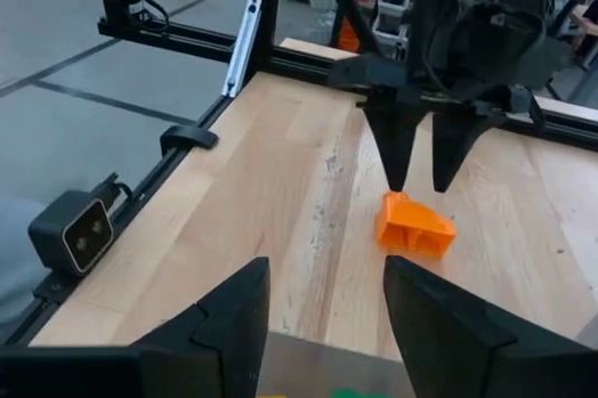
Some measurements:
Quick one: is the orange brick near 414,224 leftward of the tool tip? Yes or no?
No
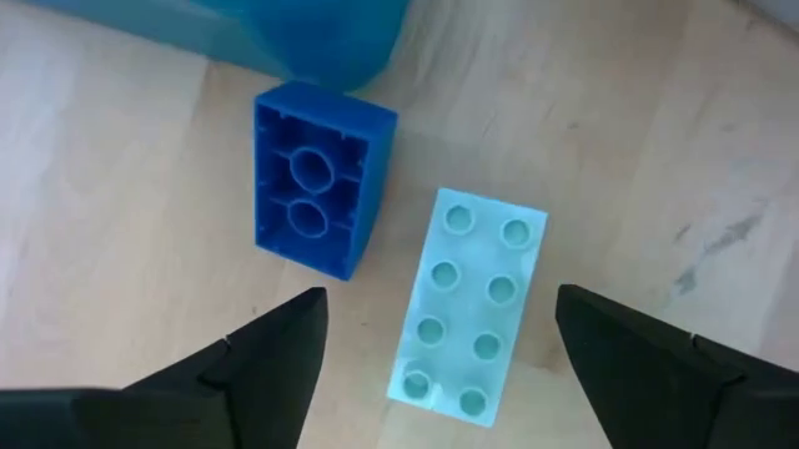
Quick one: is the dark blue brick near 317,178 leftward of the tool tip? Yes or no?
Yes
